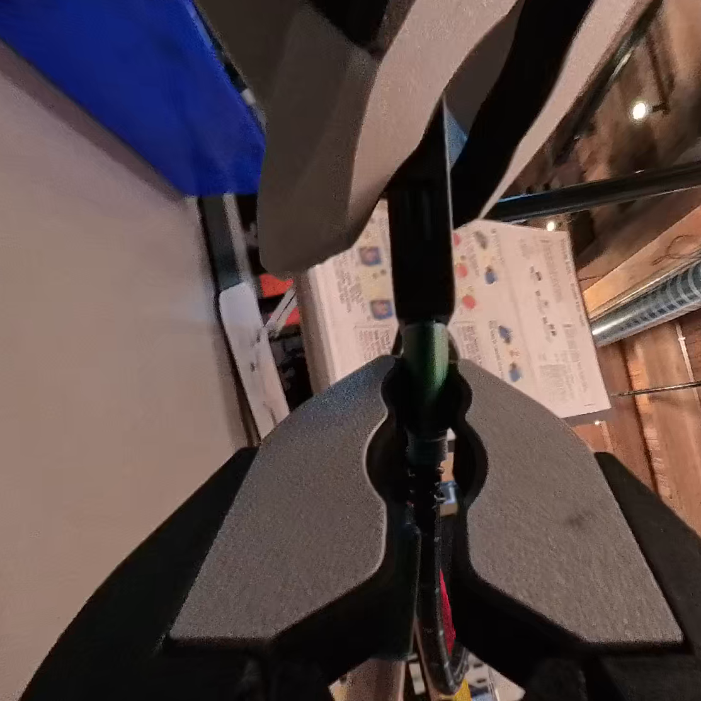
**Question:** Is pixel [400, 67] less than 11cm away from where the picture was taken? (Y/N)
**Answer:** Y

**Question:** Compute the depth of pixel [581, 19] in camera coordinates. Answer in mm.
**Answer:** It's roughly 112mm from the lens.

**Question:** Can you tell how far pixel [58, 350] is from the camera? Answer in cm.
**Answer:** I'd say 28.5cm.

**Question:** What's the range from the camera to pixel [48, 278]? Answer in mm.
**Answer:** Depth: 295mm.

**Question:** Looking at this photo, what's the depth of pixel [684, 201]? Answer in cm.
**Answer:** Maybe 298.5cm.

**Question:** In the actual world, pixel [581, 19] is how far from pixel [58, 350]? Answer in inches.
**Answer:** It's about 10.7in.

